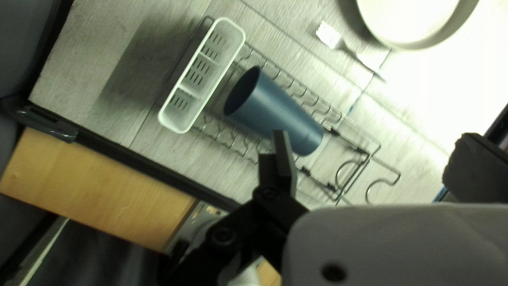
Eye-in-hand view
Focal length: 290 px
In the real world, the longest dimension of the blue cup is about 16.1 centimetres.
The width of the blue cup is 7.2 centimetres.
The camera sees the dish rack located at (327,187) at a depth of 57.3 centimetres.
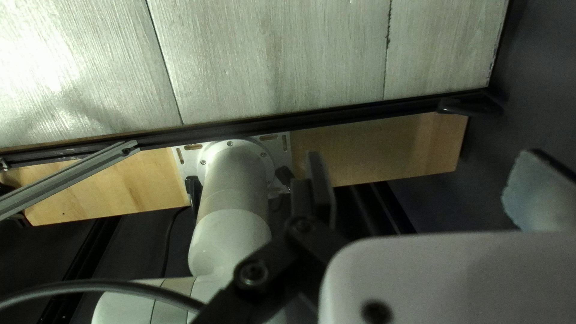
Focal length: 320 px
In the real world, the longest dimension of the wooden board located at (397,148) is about 28.5 centimetres.
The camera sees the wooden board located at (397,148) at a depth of 54.0 centimetres.
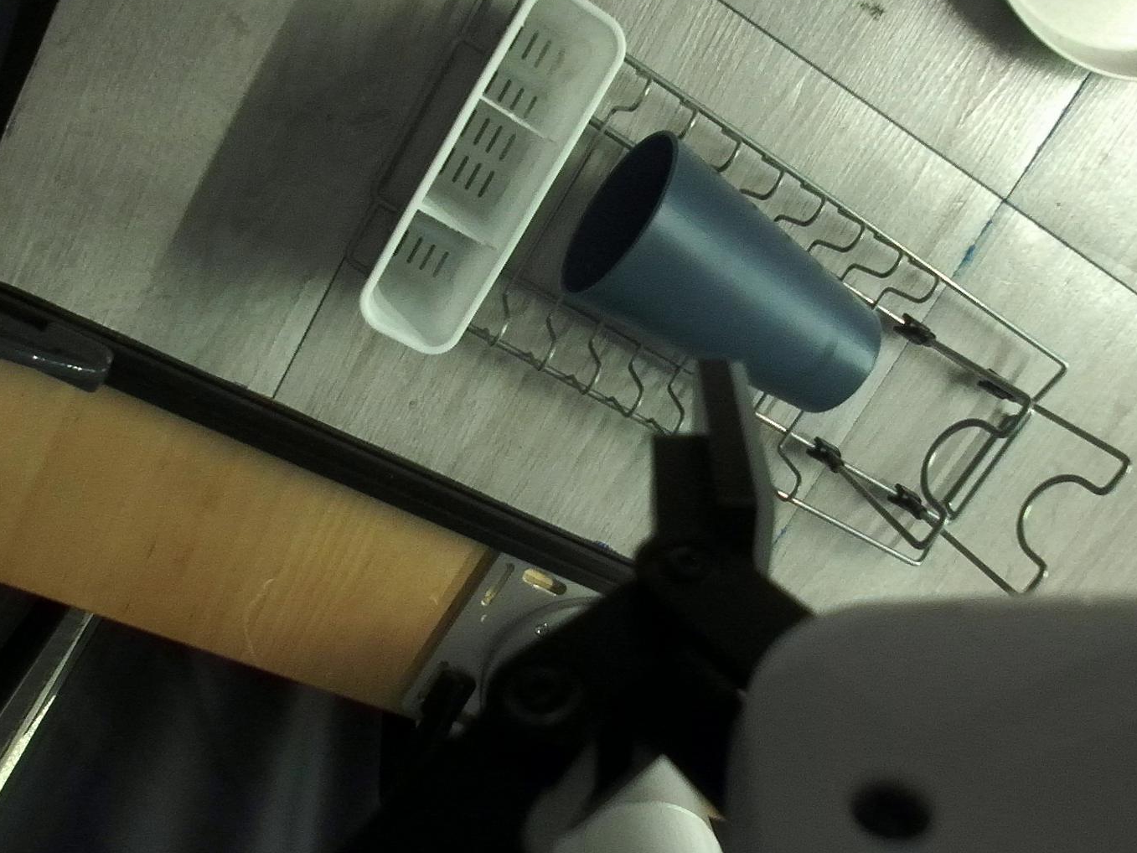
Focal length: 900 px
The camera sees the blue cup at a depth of 37.2 centimetres.
